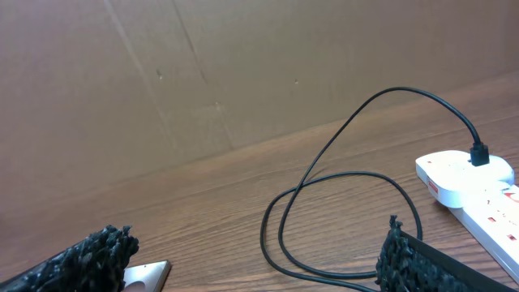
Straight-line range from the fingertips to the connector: 0.28 metres.
